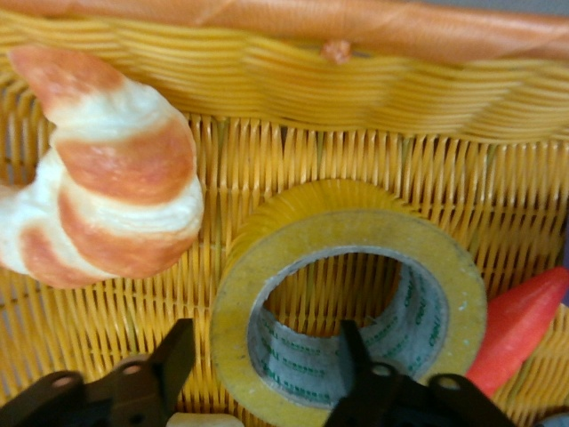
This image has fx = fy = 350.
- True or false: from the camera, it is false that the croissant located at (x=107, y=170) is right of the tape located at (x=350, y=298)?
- True
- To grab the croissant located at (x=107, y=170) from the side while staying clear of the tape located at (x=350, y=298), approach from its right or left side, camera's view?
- Left
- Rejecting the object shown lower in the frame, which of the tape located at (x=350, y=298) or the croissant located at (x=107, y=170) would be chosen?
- The croissant
